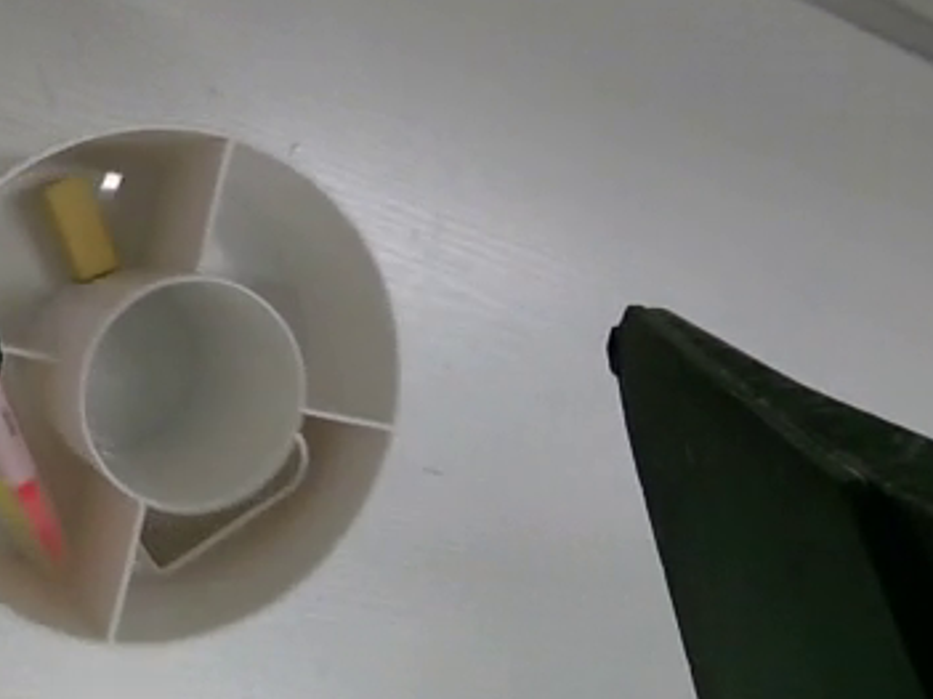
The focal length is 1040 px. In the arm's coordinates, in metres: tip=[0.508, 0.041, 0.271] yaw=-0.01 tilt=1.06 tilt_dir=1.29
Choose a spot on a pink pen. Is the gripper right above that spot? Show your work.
Pink pen: pixel (9, 466)
Going straight down, the gripper lands at: (103, 330)
Gap right in the image ≈ -0.018 m
Gap up in the image ≈ -0.038 m
Image right, in the arm's axes = (cos(yaw), sin(yaw)) = (cos(-0.01), sin(-0.01)) = (1.000, -0.010)
Image up, in the arm's axes = (-sin(yaw), cos(yaw)) = (0.010, 1.000)
Move = gap right * image right + gap up * image up = -0.018 * (1.000, -0.010) + (-0.038) * (0.010, 1.000) = (-0.018, -0.038) m
Target = tip + move = (0.508, 0.041) + (-0.018, -0.038) = (0.490, 0.003) m
Distance to move = sqrt((-0.018)^2 + (-0.038)^2) = 0.042 m
Lined up (within 0.02 m)? 0.042 >= 0.02, so no
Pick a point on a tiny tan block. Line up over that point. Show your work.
Tiny tan block: pixel (75, 205)
Going straight down, the gripper lands at: (103, 330)
Gap right in the image ≈ 0.005 m, ignoring height (the point only appears left of the landing spot because of the viewpoint)
Gap up in the image ≈ 0.039 m
Image right, in the arm's axes = (cos(yaw), sin(yaw)) = (cos(-0.01), sin(-0.01)) = (1.000, -0.010)
Image up, in the arm's axes = (-sin(yaw), cos(yaw)) = (0.010, 1.000)
Move = gap right * image right + gap up * image up = 0.005 * (1.000, -0.010) + 0.039 * (0.010, 1.000) = (0.005, 0.039) m
Target = tip + move = (0.508, 0.041) + (0.005, 0.039) = (0.513, 0.080) m
Distance to move = sqrt(0.005^2 + 0.039^2) = 0.039 m
Lined up before the move (within 0.02 m)? 0.039 >= 0.02, so no
